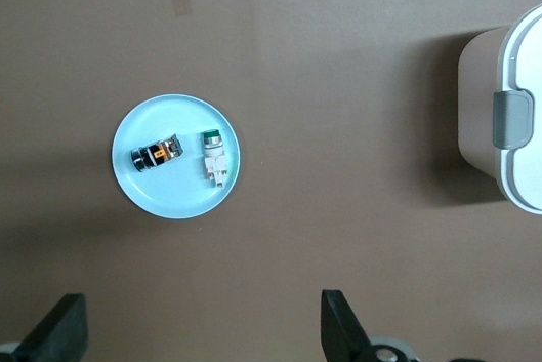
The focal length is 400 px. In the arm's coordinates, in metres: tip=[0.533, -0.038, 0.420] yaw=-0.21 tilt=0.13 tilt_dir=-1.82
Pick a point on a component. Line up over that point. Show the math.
Component: at (154, 155)
Spot straight below the gripper: (225, 130)
Error right in the picture ≈ -0.100 m
Error up in the picture ≈ -0.029 m
Picture right, in the arm's axes = (cos(yaw), sin(yaw)) = (cos(-0.21), sin(-0.21)) = (0.978, -0.208)
Picture up, in the arm's axes = (-sin(yaw), cos(yaw)) = (0.208, 0.978)
Move = error right × picture right + error up × picture up = -0.100 × (0.978, -0.208) + (-0.029) × (0.208, 0.978) = (-0.104, -0.008) m
Target = tip + move = (0.533, -0.038) + (-0.104, -0.008) = (0.429, -0.046) m
Distance to move = √((-0.104)² + (-0.008)²) = 0.104 m
Lined up already (within 0.02 m)? 0.104 ≥ 0.02, so no
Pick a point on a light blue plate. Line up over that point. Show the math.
Light blue plate: at (174, 191)
Spot straight below the gripper: (225, 130)
Error right in the picture ≈ -0.080 m
Error up in the picture ≈ -0.092 m
Picture right, in the arm's axes = (cos(yaw), sin(yaw)) = (cos(-0.21), sin(-0.21)) = (0.978, -0.208)
Picture up, in the arm's axes = (-sin(yaw), cos(yaw)) = (0.208, 0.978)
Move = error right × picture right + error up × picture up = -0.080 × (0.978, -0.208) + (-0.092) × (0.208, 0.978) = (-0.097, -0.073) m
Target = tip + move = (0.533, -0.038) + (-0.097, -0.073) = (0.436, -0.111) m
Distance to move = √((-0.097)² + (-0.073)²) = 0.121 m
Lined up already (within 0.02 m)? 0.121 ≥ 0.02, so no
